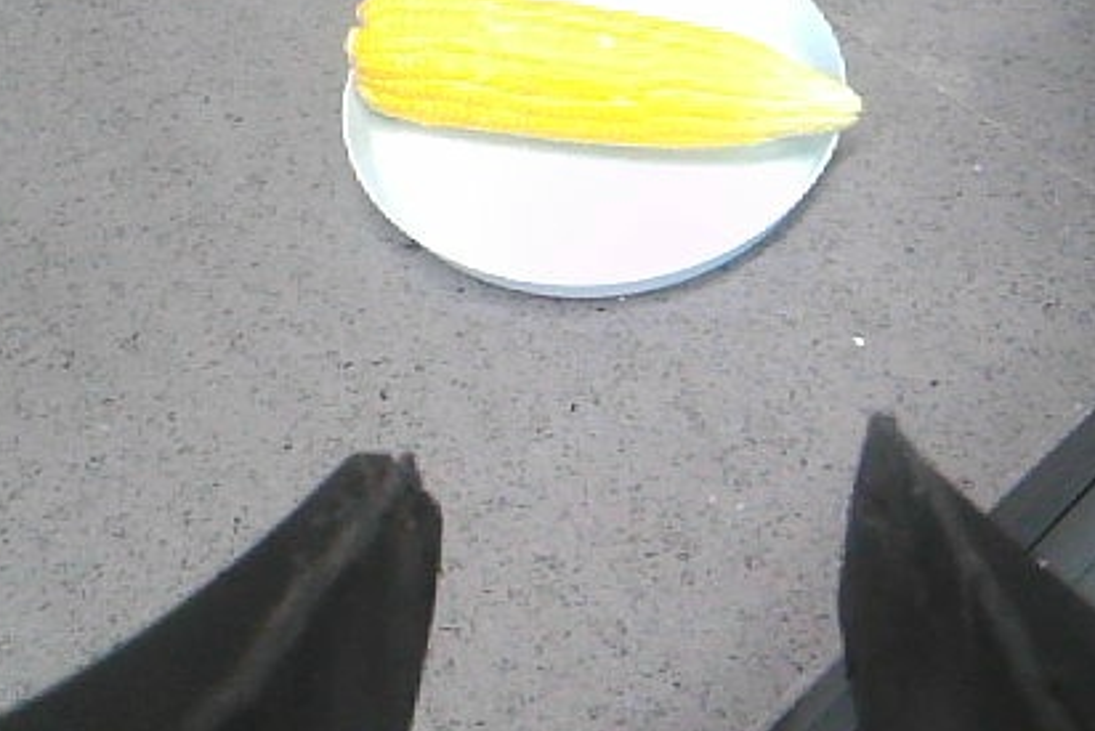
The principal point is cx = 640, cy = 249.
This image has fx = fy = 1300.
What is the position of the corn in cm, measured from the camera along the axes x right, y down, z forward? (-6.7, -6.6, 45.0)
